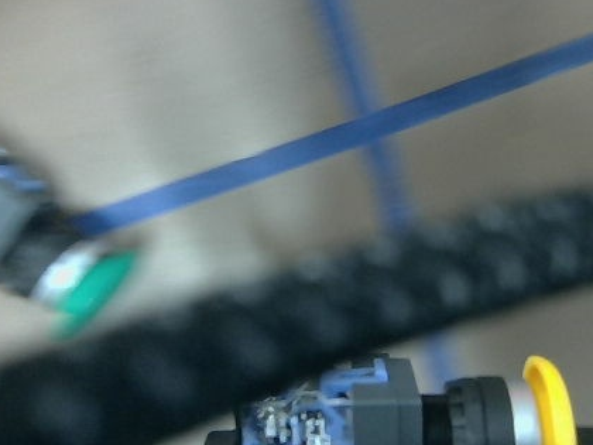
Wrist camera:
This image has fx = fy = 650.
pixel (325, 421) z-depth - 13.8 centimetres
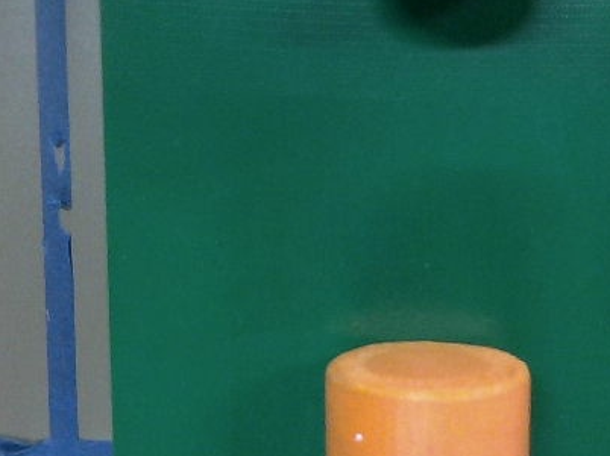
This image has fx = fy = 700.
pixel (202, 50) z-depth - 17.1 centimetres
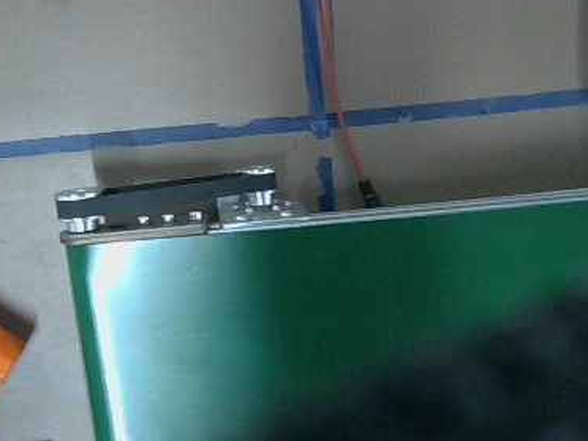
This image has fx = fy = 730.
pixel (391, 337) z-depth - 40.6 centimetres
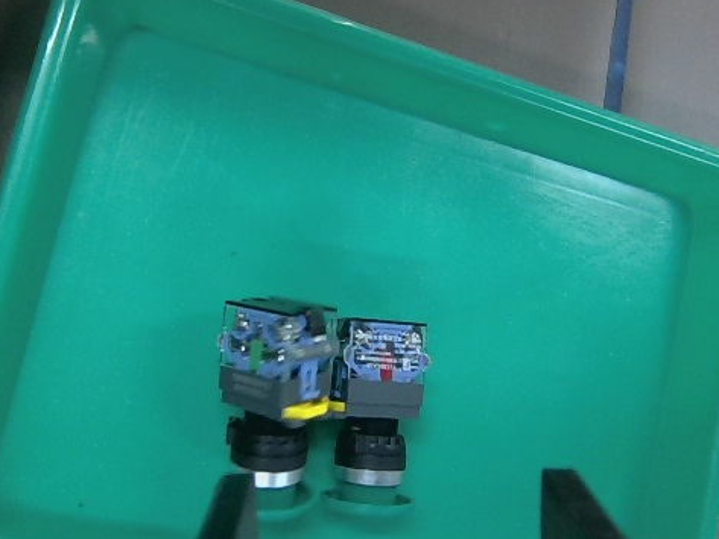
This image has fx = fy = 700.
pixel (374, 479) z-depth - 28.2 centimetres
